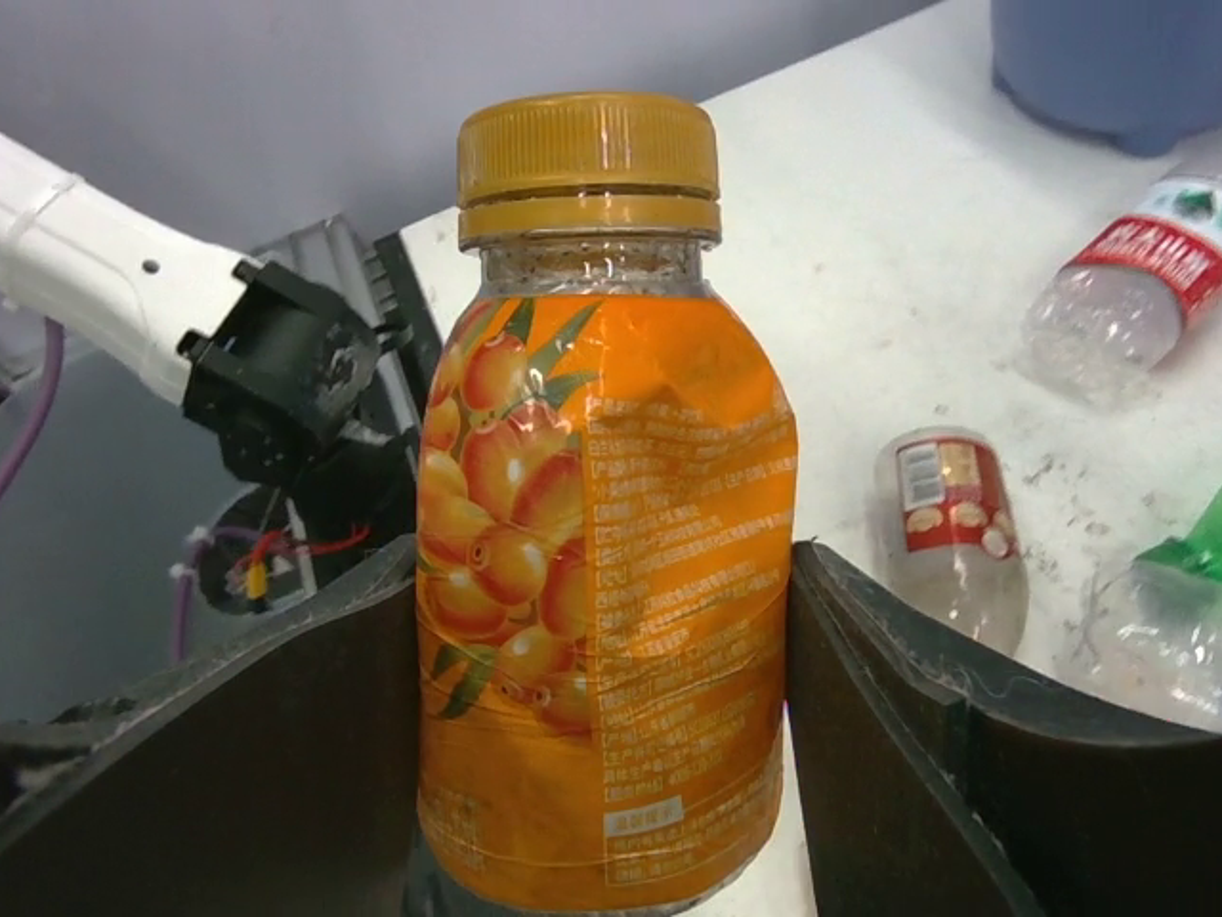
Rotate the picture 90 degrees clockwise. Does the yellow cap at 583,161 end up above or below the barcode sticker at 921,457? above
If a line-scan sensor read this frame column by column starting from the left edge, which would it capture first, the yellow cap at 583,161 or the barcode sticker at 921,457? the yellow cap
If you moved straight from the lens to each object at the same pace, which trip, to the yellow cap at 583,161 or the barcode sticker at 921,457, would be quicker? the yellow cap
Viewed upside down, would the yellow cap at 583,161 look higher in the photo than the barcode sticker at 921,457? no
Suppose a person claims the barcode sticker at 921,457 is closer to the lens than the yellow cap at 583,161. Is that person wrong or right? wrong
